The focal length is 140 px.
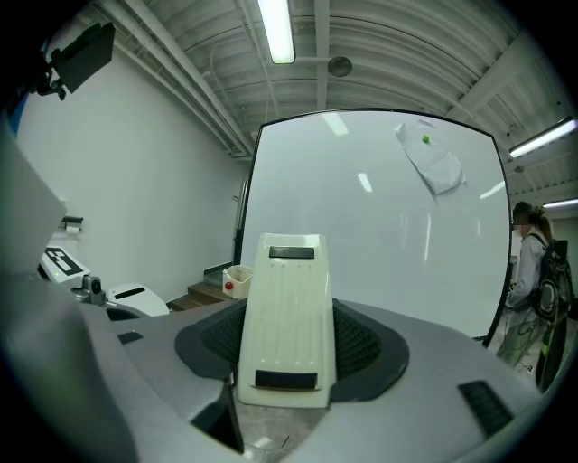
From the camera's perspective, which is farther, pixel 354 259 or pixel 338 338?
pixel 354 259

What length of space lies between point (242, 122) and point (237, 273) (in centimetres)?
236.7

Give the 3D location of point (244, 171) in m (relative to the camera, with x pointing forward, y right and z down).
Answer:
(2.926, -1.042, -1.363)

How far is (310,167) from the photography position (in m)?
0.508

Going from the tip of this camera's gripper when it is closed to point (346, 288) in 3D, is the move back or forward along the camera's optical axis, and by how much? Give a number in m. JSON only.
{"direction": "forward", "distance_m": 0.316}

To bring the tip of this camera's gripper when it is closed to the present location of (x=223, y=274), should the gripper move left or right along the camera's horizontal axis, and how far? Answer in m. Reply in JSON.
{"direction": "left", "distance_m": 0.267}

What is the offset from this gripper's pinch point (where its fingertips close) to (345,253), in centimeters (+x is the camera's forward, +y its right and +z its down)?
(32.8, 19.4, 2.5)

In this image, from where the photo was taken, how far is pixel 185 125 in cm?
128.4

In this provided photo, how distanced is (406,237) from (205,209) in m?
2.419

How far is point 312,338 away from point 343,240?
413mm

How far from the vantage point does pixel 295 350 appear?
6.1 cm

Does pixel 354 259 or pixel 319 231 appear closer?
pixel 354 259

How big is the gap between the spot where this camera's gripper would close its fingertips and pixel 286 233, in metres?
0.424

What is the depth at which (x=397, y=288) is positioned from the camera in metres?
0.354

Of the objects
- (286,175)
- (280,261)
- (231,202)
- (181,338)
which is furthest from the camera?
(231,202)

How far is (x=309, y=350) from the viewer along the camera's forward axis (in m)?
0.061

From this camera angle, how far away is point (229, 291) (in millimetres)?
496

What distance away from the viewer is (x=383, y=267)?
0.380 m

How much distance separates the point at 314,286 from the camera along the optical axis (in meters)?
0.082

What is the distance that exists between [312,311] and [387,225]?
0.440m

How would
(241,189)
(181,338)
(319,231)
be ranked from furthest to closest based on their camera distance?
(241,189) > (319,231) > (181,338)

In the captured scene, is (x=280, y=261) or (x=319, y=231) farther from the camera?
(x=319, y=231)

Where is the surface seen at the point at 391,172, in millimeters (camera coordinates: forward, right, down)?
(385, 351, -200)

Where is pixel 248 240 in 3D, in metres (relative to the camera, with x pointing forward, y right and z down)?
(0.605, -0.185, 0.044)

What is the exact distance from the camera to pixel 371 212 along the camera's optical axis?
1.342 feet

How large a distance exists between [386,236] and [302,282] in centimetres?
42.8

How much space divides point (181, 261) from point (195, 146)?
167.3 centimetres
